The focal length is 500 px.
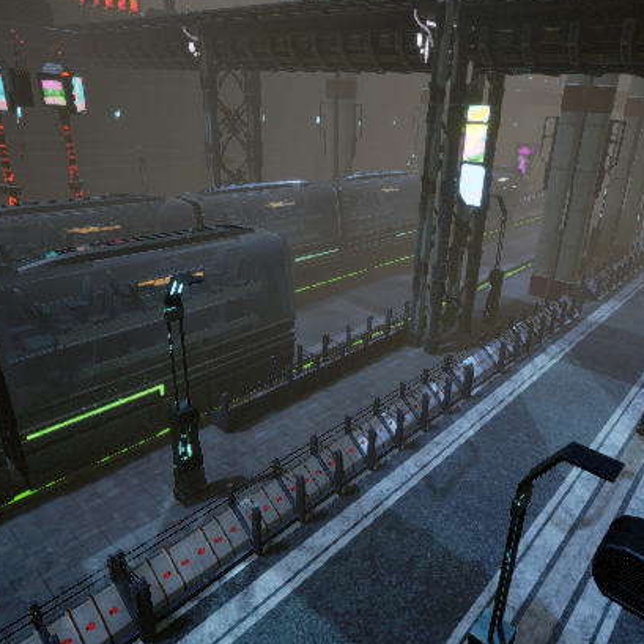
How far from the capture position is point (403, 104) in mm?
54002

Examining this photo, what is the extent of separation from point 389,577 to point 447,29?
15.5 m

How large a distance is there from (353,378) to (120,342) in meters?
7.36

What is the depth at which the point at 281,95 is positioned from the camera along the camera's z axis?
4315cm

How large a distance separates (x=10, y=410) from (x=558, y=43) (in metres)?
16.2

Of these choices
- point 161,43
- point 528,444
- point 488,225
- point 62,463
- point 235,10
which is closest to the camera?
point 62,463

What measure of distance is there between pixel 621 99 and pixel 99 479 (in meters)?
68.2

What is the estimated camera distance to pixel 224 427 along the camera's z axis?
14807 millimetres

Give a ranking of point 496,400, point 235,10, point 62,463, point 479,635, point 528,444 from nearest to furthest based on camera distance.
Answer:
point 479,635 < point 62,463 < point 528,444 < point 496,400 < point 235,10

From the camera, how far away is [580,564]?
1037 centimetres

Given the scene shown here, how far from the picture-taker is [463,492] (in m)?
12.5

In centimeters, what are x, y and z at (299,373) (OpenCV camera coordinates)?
(-66, 175, 1751)

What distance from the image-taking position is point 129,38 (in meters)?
27.7

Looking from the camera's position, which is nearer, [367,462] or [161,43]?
[367,462]

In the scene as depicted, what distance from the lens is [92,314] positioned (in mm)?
14165

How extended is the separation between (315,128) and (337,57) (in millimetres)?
29621

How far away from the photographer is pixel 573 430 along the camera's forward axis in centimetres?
1471

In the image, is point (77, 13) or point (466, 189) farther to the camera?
point (77, 13)

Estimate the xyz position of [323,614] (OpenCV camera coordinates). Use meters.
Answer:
(0.09, 5.46, 9.67)

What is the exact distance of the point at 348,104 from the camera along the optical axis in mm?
31067

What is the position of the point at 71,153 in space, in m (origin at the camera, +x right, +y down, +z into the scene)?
(-10.46, -7.20, 22.59)

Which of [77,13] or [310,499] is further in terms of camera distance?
[77,13]

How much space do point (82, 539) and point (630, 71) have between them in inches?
678
